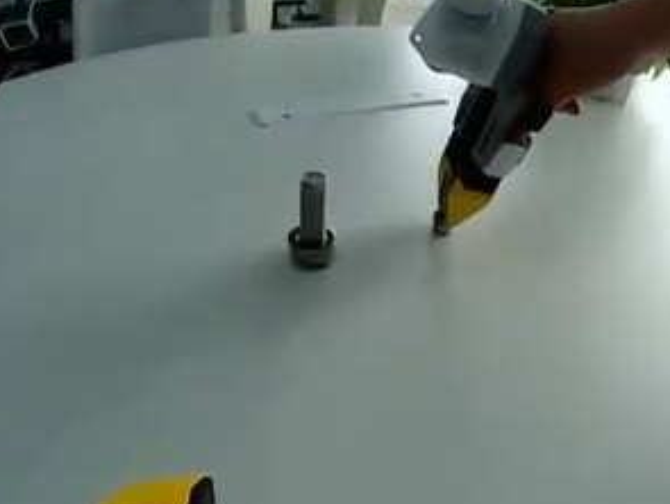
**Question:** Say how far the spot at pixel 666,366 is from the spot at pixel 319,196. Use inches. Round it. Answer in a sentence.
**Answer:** The 3D distance between the spot at pixel 666,366 and the spot at pixel 319,196 comes to 11 in.

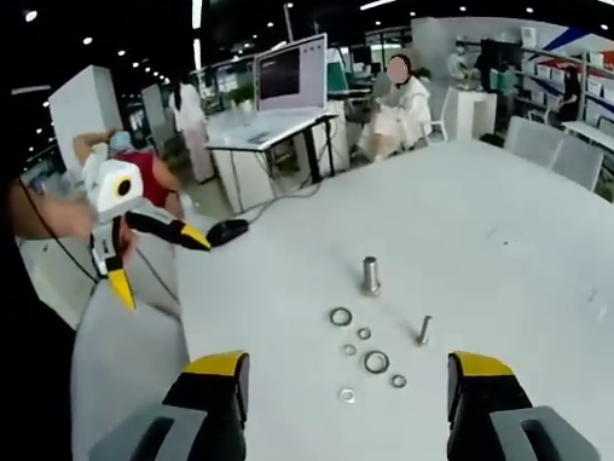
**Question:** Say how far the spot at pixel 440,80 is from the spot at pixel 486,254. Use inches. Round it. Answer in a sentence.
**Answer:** The 3D distance between the spot at pixel 440,80 and the spot at pixel 486,254 comes to 160 in.

